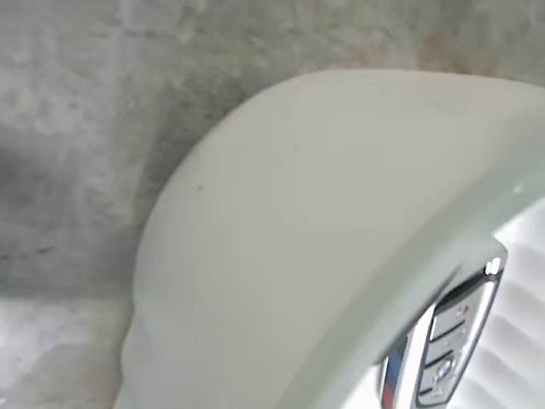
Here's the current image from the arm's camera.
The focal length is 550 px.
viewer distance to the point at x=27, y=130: 9.9 cm
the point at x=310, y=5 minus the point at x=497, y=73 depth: -3.9 cm
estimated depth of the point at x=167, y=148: 11.3 cm
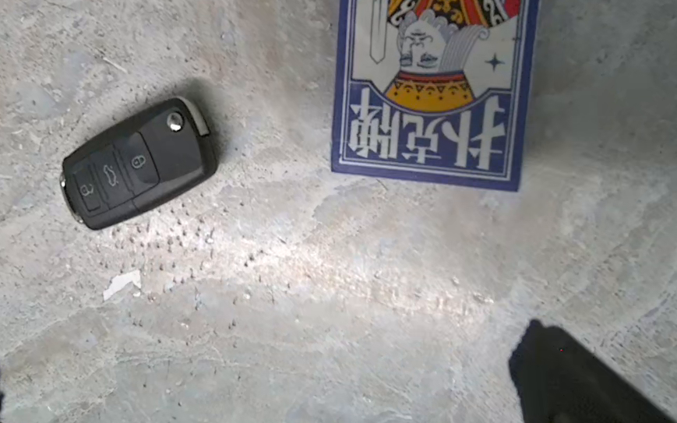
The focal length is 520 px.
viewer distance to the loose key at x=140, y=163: 19.3 cm
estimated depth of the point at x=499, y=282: 20.4 cm
